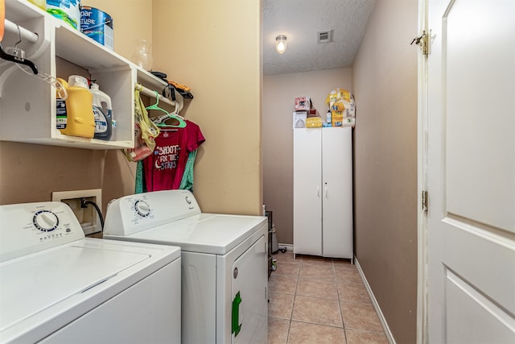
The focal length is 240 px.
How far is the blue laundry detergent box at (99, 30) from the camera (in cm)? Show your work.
Edges: (81, 5), (113, 50)
Physical size ≈ 24.6 cm
Apparent size = √((113 - 81)² + (50 - 5)²) = 55 px
Depth = focal length × physical size / apparent size = 240 × 24.6 / 55 = 107.3 cm
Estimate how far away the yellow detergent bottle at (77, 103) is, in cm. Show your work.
Edges: (76, 75), (77, 137)
Physical size ≈ 23.2 cm
Apparent size = √((77 - 76)² + (137 - 75)²) = 62 px
Depth = focal length × physical size / apparent size = 240 × 23.2 / 62 = 89.8 cm
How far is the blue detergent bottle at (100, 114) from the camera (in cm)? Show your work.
Edges: (95, 82), (100, 139)
Physical size ≈ 26.1 cm
Apparent size = √((100 - 95)² + (139 - 82)²) = 57 px
Depth = focal length × physical size / apparent size = 240 × 26.1 / 57 = 109.9 cm
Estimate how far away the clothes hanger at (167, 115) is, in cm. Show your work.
Edges: (155, 93), (186, 124)
Physical size ≈ 28.6 cm
Apparent size = √((186 - 155)² + (124 - 93)²) = 44 px
Depth = focal length × physical size / apparent size = 240 × 28.6 / 44 = 156.0 cm
